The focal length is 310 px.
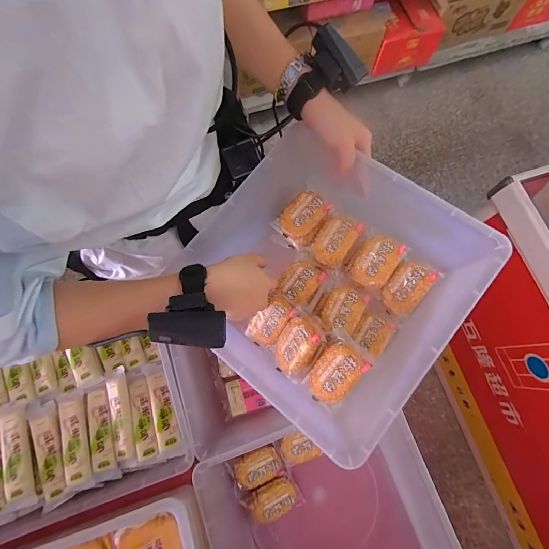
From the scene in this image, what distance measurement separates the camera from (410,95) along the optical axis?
1.70m

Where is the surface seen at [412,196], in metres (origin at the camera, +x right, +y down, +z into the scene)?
(0.166, -0.094, 0.375)

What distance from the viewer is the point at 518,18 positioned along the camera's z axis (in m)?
1.57

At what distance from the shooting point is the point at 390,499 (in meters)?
0.52

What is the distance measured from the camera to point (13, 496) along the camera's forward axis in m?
0.40

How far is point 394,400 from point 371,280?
175 millimetres

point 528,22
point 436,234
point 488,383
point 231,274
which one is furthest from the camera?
point 528,22

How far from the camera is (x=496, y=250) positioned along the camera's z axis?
1.124 feet

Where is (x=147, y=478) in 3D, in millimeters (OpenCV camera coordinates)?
(-169, 272, 414)

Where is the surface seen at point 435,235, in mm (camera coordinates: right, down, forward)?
(207, -49, 399)

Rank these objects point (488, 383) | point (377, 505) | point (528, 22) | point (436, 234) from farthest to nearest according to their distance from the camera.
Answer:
1. point (528, 22)
2. point (488, 383)
3. point (377, 505)
4. point (436, 234)

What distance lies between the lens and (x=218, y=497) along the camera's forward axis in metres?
0.46

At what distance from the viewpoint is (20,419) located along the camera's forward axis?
1.451 ft

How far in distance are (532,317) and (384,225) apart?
584mm

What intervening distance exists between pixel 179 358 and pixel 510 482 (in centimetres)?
118.7

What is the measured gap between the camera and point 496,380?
92.9cm

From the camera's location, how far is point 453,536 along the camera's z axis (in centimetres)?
39.2

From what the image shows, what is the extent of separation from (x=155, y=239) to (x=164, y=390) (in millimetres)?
229

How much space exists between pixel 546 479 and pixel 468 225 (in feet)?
3.13

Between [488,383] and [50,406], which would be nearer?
[50,406]

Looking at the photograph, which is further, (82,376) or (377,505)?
(377,505)

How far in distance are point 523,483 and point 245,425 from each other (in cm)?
97.8

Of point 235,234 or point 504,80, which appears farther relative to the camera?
point 504,80
